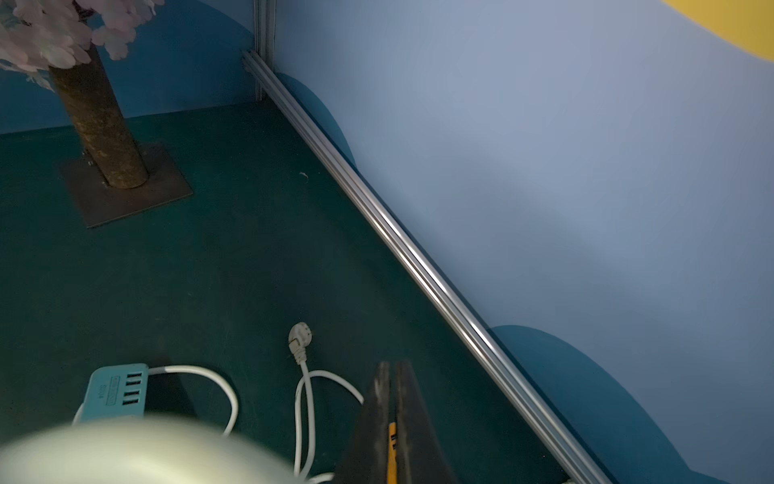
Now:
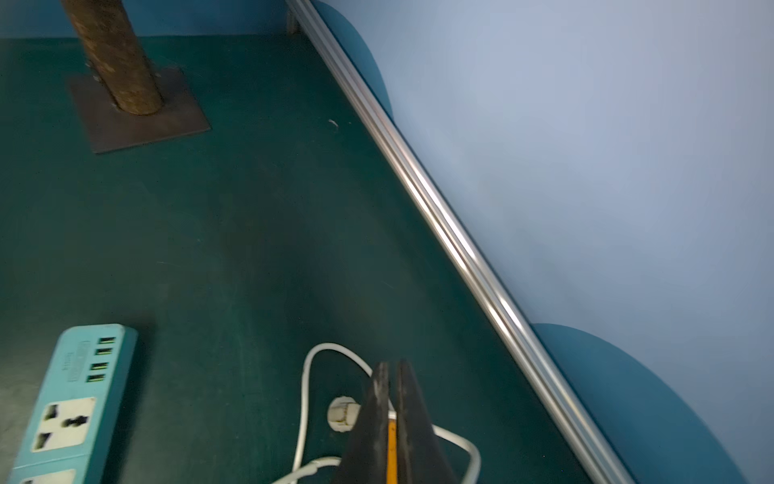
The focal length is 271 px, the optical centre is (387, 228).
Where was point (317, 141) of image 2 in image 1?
[291, 193]
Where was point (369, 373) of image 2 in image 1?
[357, 392]
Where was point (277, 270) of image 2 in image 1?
[263, 312]
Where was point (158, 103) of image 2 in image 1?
[144, 176]
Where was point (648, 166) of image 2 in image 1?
[543, 192]
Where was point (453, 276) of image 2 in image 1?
[421, 299]
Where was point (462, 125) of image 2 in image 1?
[412, 169]
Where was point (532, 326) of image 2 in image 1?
[491, 330]
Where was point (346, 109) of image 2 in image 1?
[314, 162]
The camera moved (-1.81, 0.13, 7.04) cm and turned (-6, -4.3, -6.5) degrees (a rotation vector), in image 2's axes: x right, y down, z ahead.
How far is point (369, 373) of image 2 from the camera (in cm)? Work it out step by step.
Match in image 1: (357, 392)
Lens distortion: small, but non-square pixels can throw off triangulation
Depth by eye ≈ 37.2 cm
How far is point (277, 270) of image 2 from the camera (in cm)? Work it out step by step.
Match in image 1: (263, 312)
Lens distortion: small
With the camera's turn undone = (263, 312) rotated by (6, 4.3, 6.5) degrees = (283, 267)
Parallax in x = 283 - 277 = 6 px, too small to triangulate
Depth by eye ≈ 39.4 cm
